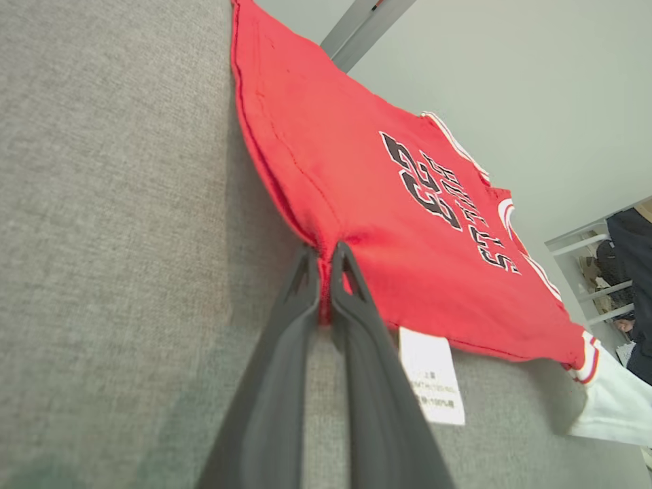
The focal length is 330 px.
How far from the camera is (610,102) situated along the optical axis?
0.712m

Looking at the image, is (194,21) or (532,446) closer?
(194,21)

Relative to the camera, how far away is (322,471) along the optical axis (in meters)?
0.127

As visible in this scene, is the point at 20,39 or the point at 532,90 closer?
the point at 20,39

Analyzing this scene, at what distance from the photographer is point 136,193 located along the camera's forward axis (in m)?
0.121

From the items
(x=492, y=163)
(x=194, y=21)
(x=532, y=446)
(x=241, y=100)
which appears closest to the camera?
(x=241, y=100)

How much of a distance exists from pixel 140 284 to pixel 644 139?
1.117 meters

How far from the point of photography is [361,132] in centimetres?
24.9

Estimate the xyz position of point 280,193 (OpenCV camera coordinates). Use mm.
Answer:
(-18, -21, 133)

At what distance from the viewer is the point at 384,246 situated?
154 millimetres

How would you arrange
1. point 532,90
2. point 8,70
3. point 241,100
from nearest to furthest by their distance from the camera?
point 8,70, point 241,100, point 532,90

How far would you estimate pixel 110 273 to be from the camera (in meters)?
0.105

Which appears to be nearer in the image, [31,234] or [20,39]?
[31,234]

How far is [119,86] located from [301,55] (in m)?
0.154

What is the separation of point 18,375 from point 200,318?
0.052 metres

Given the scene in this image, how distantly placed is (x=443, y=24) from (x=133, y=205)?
25.18 inches

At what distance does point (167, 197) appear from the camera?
129 millimetres

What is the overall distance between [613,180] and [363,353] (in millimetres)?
1163

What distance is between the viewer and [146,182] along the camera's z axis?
12.6 centimetres

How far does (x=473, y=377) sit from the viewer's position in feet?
0.714

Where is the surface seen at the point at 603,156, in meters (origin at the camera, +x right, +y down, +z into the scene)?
(0.699, -0.222, 0.842)

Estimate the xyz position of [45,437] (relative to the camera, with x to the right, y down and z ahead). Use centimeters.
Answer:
(-7.2, 5.0, 8.1)

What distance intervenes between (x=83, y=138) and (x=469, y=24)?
659 millimetres
